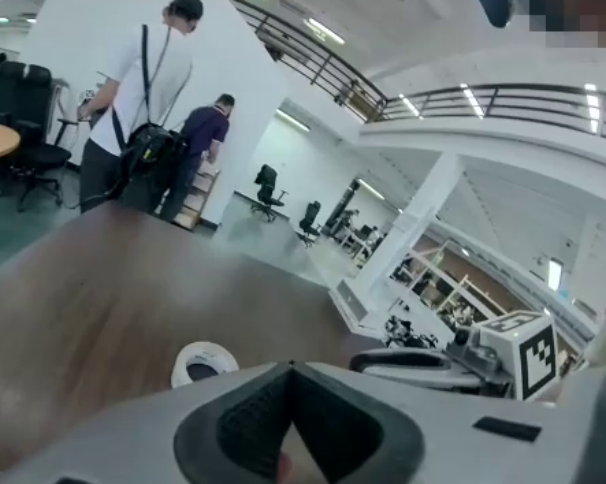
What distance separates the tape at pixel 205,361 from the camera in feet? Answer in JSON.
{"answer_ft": 1.1}
